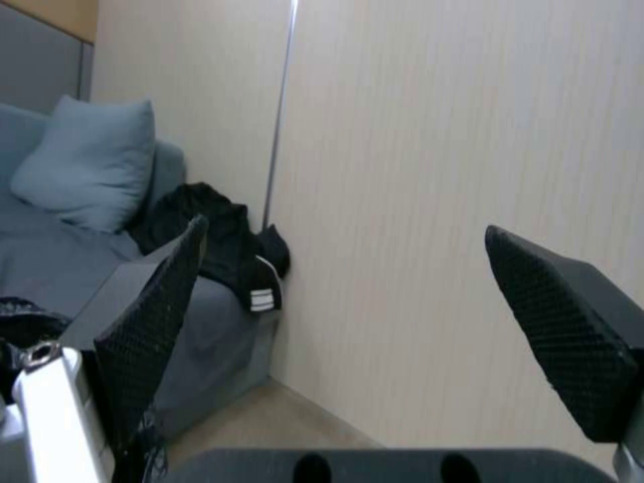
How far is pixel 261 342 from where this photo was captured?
1.05 metres

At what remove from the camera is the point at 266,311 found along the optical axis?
97.7 cm

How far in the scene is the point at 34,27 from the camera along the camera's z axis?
1.48 meters

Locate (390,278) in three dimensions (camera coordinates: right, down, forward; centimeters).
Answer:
(19.1, 7.2, 95.3)

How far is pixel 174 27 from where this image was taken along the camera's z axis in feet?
4.48

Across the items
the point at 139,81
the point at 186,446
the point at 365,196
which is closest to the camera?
the point at 186,446

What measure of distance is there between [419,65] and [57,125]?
4.455 ft

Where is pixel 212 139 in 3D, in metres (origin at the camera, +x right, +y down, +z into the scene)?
(-0.420, -0.301, 1.257)

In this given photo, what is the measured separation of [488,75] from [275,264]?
721 millimetres

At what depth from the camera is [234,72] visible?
1206mm

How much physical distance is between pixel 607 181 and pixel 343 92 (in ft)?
2.23

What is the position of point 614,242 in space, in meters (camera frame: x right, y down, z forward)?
(0.641, -0.004, 0.721)

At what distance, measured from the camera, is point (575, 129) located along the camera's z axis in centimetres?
75.3

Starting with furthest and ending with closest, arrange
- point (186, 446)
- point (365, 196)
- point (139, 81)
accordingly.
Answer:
point (139, 81) → point (365, 196) → point (186, 446)

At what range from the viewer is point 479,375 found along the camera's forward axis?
847 mm

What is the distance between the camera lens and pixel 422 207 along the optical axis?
35.84 inches

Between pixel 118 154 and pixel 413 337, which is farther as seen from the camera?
pixel 118 154

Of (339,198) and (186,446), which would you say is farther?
(339,198)

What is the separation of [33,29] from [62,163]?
28.08 inches

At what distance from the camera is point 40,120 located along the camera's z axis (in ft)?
4.65

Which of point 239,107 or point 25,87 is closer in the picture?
point 239,107

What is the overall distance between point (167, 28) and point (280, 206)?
32.67 inches

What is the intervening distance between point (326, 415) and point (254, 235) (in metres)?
0.50
